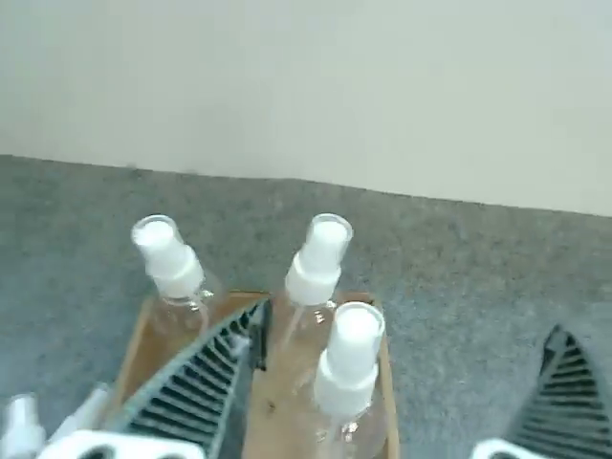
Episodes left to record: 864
**Question:** Give me the difference in range between the surface at (273, 206) and the surface at (284, 28), the first being farther. A rough figure will do.
**Answer:** around 0.08 m

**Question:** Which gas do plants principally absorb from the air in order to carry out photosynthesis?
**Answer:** Plants principally absorb carbon dioxide for photosynthesis.

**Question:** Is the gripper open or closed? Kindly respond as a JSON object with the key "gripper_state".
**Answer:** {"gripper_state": "open"}

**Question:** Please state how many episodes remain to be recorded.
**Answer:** 864 episodes

**Question:** Please tell me the depth of the surface at (570, 355) as seen from the camera. A rough figure will do.
**Answer:** around 0.10 m

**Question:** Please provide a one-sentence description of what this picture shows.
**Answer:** Seen from a gripper's camera, several clear bottles with white tops stand in a shallow brown container on a grey surface, with a pale, plain area behind them.

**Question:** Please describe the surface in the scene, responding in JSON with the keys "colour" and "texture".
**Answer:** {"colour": "grey", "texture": "speckled, resembling carpet or felt"}

